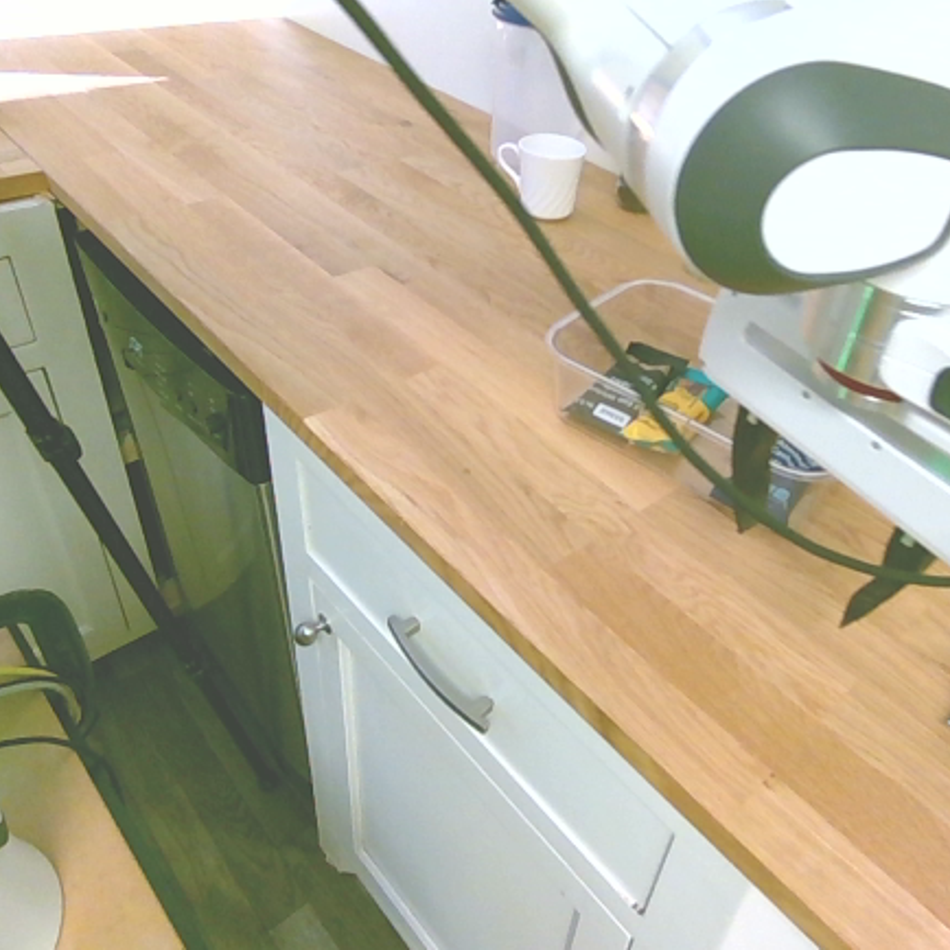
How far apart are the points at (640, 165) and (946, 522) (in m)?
0.22
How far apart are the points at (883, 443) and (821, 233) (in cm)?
16.0
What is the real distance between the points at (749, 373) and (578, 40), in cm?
20.0
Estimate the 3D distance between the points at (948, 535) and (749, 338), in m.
0.14
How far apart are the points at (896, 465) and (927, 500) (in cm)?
2.1
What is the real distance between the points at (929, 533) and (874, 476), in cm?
3.6
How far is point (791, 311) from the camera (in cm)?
42.9
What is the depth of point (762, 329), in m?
0.45
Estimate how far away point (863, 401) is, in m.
0.41
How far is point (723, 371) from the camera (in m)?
0.49
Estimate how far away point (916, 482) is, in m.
0.40
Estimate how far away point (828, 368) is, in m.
0.41
